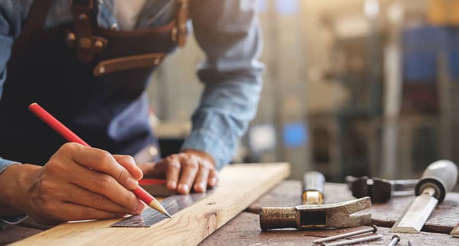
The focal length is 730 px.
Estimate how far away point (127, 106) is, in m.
1.039
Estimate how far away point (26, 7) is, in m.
0.854
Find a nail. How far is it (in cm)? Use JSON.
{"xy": [347, 235], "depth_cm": 70.9}
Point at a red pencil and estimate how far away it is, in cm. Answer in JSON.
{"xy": [80, 141], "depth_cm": 77.8}
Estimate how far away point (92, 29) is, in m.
0.906
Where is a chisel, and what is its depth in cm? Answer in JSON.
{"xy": [427, 195], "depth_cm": 83.5}
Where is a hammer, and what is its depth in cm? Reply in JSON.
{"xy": [315, 210], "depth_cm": 73.7}
